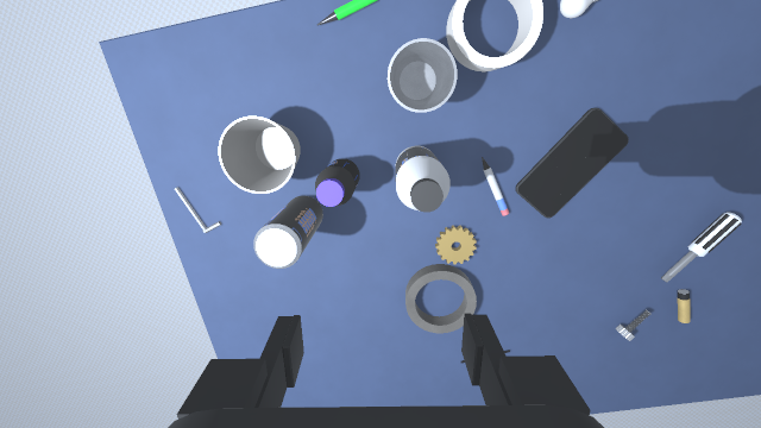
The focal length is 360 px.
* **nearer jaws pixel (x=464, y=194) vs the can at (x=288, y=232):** The can at (x=288, y=232)
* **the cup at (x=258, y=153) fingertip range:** 416 millimetres
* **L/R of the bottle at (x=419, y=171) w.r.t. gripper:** Right
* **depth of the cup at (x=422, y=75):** 457 millimetres
